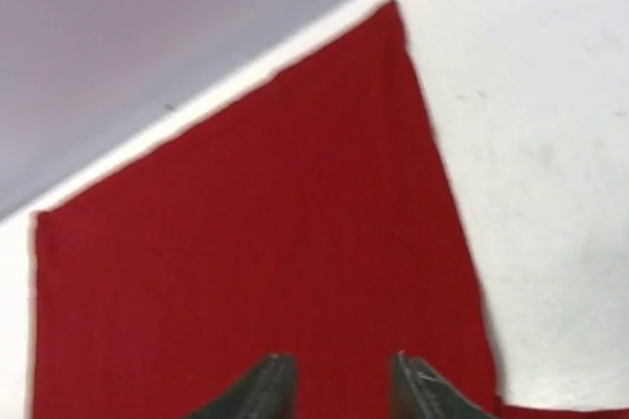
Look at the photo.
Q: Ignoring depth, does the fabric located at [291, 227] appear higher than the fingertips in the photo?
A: Yes
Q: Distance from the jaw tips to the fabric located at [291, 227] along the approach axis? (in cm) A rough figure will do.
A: 26 cm
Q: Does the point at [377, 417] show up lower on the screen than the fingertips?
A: Yes
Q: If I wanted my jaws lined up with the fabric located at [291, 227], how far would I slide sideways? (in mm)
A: Left by 42 mm
